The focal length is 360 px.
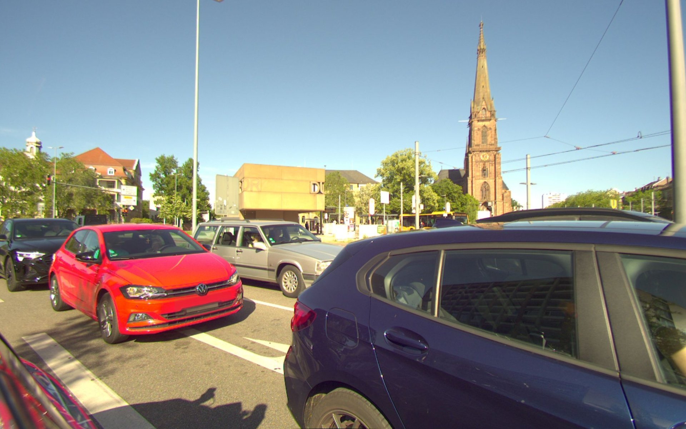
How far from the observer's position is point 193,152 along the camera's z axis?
53.1ft

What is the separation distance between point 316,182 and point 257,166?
6.90m

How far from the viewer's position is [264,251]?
7167 mm

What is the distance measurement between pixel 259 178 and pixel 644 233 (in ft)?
125

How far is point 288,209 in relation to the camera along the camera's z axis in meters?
39.2

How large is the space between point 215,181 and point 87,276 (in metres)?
10.2

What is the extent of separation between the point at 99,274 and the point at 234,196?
35.7ft

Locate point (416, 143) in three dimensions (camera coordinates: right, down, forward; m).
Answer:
(5.64, -4.84, 25.53)

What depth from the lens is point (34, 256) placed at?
25.2ft

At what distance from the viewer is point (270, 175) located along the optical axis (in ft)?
126

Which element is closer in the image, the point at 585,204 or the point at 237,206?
the point at 585,204

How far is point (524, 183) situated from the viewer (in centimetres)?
2975

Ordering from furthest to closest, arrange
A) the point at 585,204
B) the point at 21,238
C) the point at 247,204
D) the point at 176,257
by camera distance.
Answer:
the point at 247,204 → the point at 21,238 → the point at 176,257 → the point at 585,204

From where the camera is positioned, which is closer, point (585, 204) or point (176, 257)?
point (585, 204)

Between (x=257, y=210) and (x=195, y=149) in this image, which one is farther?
(x=257, y=210)

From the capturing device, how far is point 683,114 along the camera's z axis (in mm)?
6472

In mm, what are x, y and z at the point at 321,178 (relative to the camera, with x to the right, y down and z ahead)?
(-1894, -3899, 40779)

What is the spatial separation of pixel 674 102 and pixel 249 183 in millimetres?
34781

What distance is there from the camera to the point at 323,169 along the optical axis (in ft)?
134

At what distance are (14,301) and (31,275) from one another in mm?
872

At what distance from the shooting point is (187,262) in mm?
4853

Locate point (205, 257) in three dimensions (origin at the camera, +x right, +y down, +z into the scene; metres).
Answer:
(-1.92, 0.63, 5.19)

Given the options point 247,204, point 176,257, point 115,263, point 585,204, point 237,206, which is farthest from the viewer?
point 247,204
